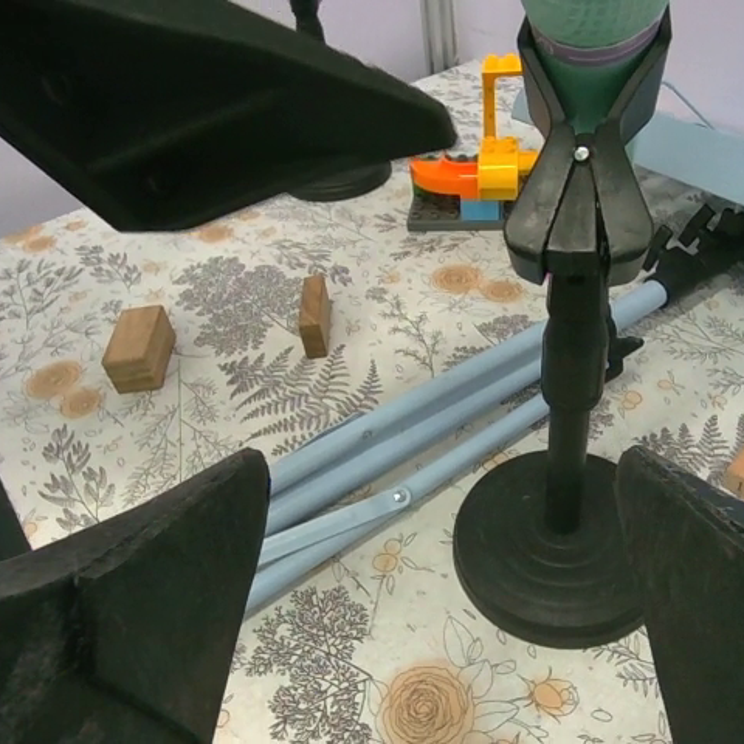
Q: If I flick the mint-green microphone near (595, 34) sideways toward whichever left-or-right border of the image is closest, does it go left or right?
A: right
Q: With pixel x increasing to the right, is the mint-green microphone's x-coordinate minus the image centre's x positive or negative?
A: positive
